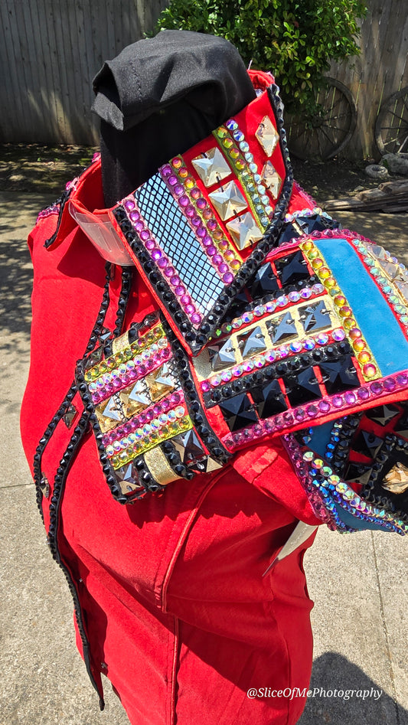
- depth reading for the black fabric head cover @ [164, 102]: 0.721 metres.
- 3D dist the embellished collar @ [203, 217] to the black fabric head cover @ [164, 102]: 0.110 metres.
